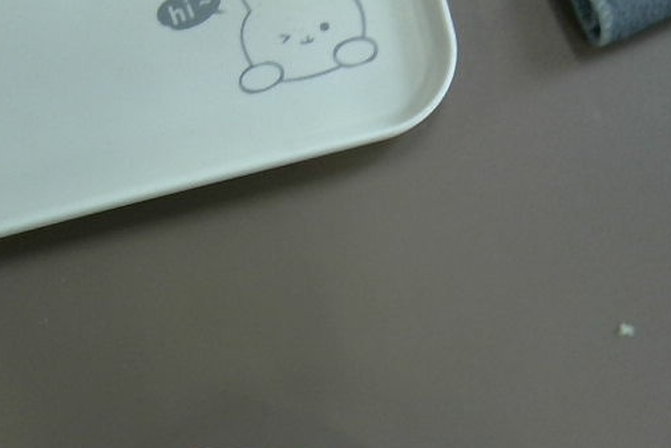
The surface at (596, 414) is 0.0 centimeters above the work surface.
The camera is 25.8 centimeters above the work surface.
